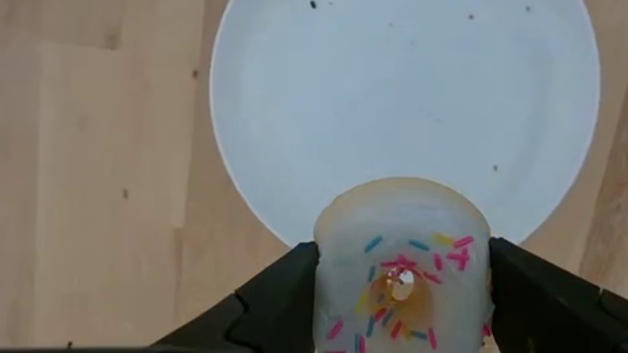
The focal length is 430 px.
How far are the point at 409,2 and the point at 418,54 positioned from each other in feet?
0.09

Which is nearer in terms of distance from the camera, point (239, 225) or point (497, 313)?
point (497, 313)

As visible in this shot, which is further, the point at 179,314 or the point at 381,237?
the point at 179,314

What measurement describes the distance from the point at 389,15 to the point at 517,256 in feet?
0.57

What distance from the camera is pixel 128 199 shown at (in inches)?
10.66

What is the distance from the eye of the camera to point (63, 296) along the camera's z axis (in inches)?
11.37

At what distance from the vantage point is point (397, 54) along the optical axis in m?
0.23

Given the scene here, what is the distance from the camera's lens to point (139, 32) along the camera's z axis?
9.91 inches

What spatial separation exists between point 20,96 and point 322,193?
0.610ft

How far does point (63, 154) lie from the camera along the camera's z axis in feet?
0.89

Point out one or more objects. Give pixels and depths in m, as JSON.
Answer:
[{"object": "small white-pink sprinkled donut", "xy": [401, 289], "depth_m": 0.092}]

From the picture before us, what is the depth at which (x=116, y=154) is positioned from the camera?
0.27 m

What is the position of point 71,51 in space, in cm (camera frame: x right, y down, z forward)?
(-13.7, -7.1, 26.0)

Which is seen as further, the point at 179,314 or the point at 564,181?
the point at 179,314

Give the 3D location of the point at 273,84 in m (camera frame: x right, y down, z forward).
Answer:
(-0.022, -0.050, 0.242)

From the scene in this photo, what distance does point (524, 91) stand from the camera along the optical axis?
8.71 inches

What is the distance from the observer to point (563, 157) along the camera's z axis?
0.21 meters

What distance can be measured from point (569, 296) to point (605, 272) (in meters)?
0.21
